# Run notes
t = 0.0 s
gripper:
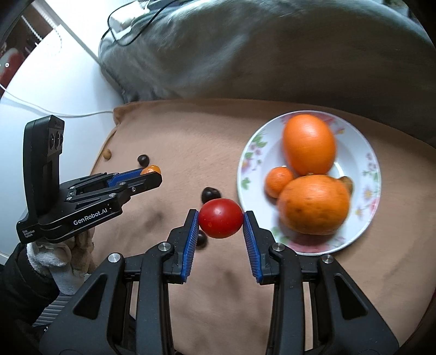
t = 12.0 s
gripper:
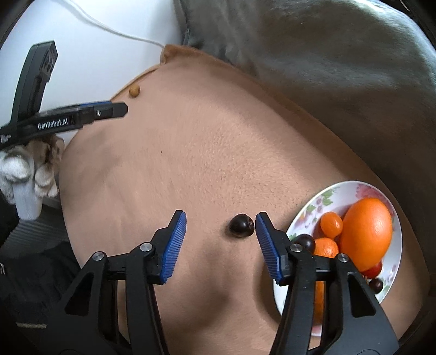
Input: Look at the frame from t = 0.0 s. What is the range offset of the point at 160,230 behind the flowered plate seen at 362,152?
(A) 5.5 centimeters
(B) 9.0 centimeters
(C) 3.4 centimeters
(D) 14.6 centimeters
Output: B
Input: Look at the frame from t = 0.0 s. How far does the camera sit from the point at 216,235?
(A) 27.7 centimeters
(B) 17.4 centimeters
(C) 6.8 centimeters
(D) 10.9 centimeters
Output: D
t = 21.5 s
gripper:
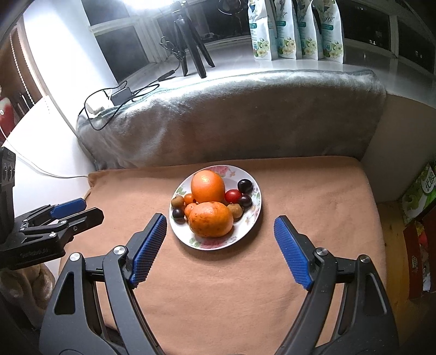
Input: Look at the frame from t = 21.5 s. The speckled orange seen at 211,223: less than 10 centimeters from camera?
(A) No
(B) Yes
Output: A
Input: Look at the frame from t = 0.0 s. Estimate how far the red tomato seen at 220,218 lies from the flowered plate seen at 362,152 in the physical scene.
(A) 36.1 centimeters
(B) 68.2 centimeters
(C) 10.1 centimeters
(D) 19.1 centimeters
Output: D
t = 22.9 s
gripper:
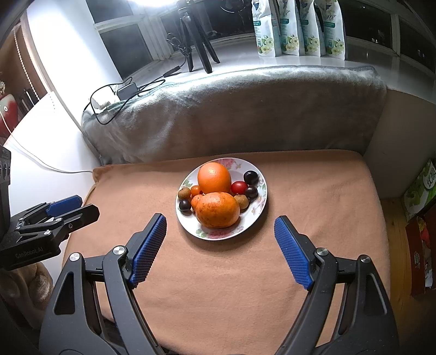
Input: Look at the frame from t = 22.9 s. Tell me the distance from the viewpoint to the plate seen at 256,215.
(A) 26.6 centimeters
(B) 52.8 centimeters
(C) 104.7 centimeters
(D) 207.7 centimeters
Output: A
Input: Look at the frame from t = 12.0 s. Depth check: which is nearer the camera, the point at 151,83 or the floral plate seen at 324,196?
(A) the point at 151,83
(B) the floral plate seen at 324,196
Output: B
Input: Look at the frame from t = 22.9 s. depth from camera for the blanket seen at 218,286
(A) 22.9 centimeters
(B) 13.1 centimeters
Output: A
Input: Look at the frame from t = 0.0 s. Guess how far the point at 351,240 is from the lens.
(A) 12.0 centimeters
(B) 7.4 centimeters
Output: A
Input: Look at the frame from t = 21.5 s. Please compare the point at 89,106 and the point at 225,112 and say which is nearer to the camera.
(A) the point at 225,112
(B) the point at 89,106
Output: A
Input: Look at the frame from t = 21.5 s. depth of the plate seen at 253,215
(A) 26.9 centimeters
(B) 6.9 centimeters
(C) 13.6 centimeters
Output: A
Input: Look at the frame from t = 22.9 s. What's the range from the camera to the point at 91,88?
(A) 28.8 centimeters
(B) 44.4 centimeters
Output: B
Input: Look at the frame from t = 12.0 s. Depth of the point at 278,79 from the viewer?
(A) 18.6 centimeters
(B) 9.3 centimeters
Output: A
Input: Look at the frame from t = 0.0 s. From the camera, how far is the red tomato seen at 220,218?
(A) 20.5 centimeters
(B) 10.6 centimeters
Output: B
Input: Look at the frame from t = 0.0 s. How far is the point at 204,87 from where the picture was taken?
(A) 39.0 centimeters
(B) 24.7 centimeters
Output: B
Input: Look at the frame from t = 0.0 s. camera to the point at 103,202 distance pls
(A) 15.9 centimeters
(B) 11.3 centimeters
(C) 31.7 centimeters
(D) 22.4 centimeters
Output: B
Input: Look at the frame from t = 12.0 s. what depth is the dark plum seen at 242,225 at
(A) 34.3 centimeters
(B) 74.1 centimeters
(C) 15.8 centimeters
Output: C
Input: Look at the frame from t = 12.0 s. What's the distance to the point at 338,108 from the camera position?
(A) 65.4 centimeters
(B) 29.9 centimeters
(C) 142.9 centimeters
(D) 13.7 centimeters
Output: D
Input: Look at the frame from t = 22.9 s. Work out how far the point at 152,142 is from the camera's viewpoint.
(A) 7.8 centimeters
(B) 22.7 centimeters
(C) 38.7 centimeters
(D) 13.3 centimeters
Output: C
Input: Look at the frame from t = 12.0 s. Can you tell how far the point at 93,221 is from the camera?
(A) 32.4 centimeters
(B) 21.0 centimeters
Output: B
